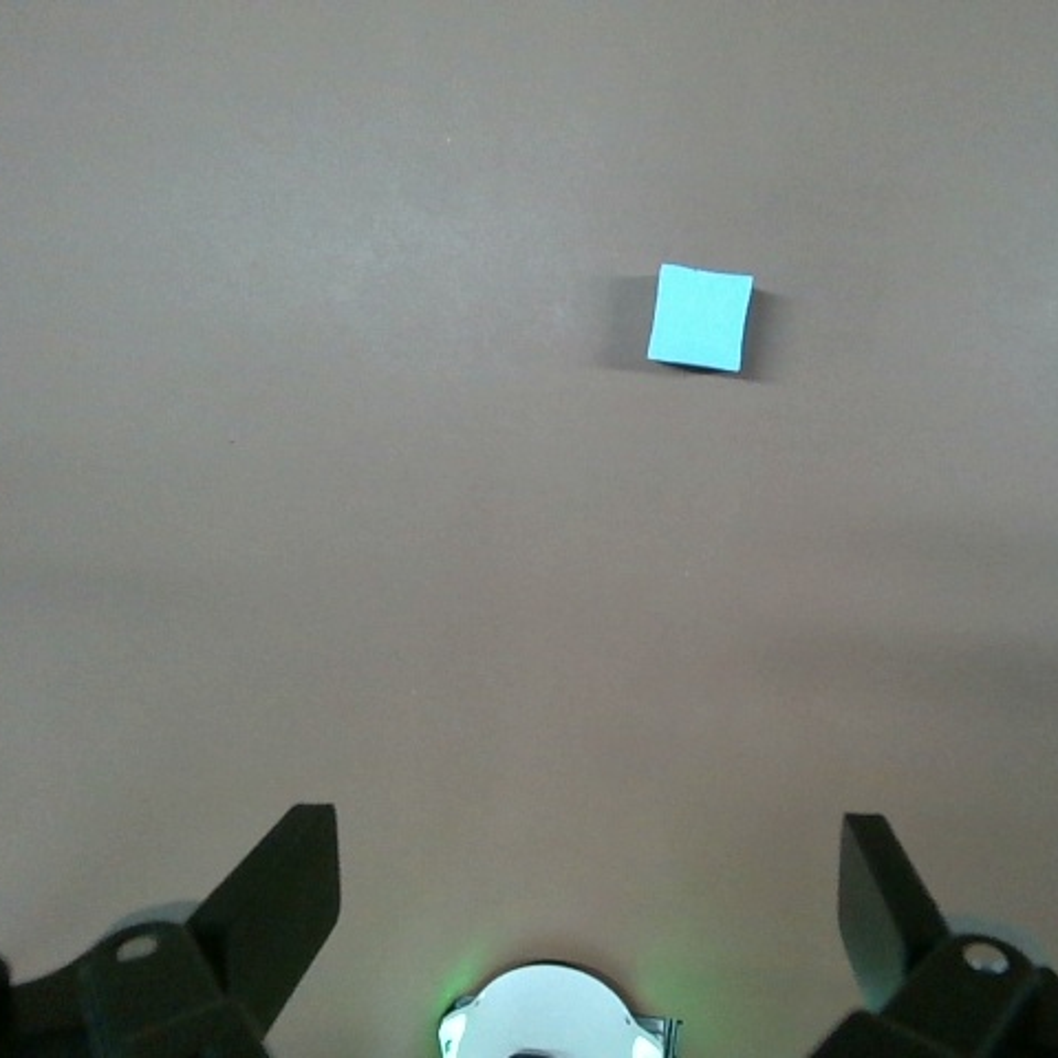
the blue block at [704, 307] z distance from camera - 537 millimeters
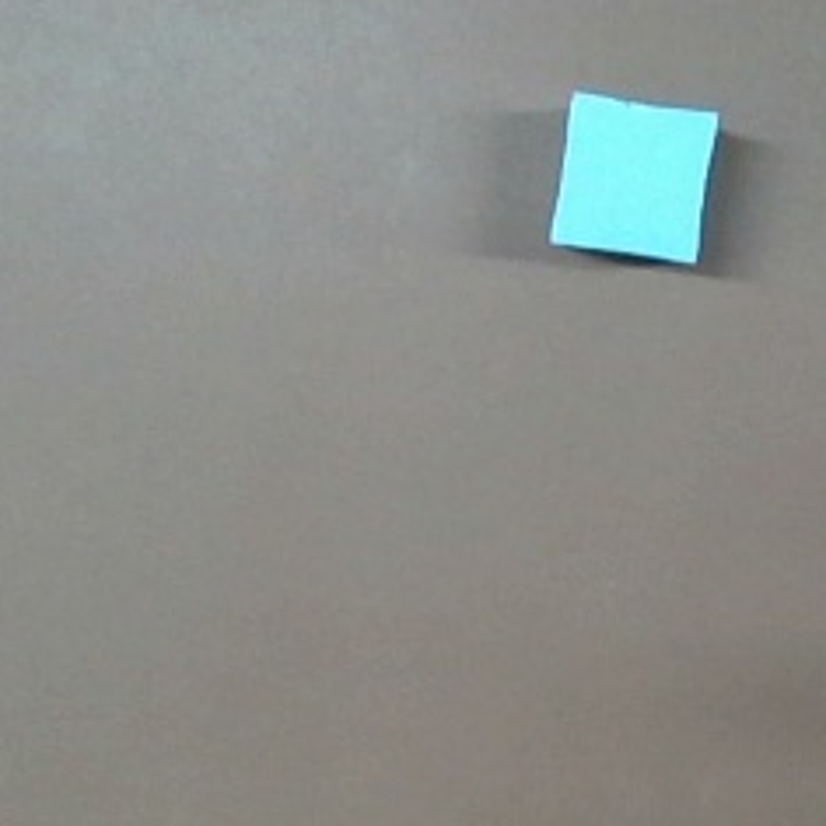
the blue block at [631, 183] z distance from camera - 538 millimeters
